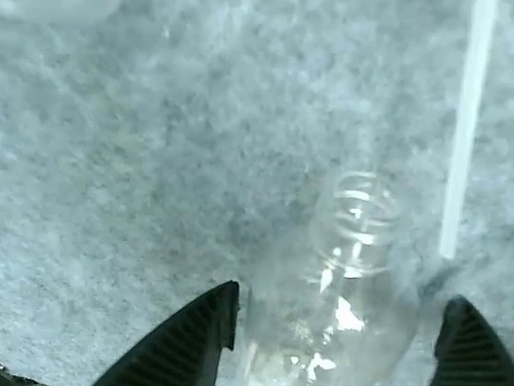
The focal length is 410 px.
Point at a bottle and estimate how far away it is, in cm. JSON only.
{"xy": [330, 323], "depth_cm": 12.5}
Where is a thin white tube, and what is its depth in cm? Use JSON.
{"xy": [484, 14], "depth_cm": 7.4}
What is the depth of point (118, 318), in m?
0.16
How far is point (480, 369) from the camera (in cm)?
8.9
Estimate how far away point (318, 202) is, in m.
0.11
